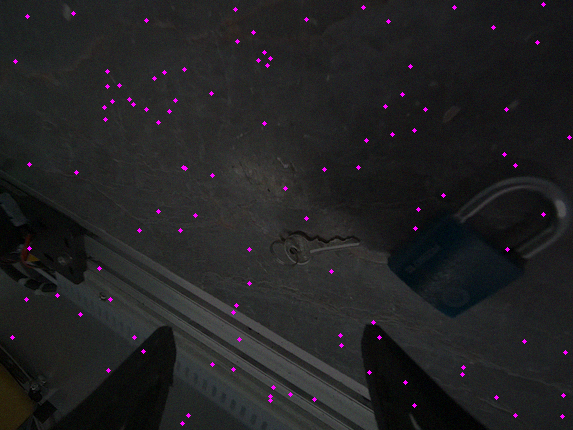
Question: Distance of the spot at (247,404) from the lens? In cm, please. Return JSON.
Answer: {"answer_cm": 22.4}

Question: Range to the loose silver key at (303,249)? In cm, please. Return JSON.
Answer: {"answer_cm": 14.4}

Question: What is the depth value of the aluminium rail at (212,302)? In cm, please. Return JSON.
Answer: {"answer_cm": 19.2}

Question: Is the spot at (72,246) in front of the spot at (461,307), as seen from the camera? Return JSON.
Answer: {"answer": false}

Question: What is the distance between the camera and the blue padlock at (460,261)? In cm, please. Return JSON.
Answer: {"answer_cm": 10.7}

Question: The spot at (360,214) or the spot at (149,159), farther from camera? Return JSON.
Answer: {"answer": "spot at (149,159)"}

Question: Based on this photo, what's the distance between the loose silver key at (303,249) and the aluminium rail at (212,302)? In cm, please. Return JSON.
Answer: {"answer_cm": 9.6}

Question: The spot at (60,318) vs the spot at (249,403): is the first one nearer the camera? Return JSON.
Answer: {"answer": false}

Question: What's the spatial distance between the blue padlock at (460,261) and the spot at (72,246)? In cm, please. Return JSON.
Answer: {"answer_cm": 30.1}

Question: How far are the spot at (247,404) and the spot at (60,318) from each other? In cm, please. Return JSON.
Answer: {"answer_cm": 28.3}

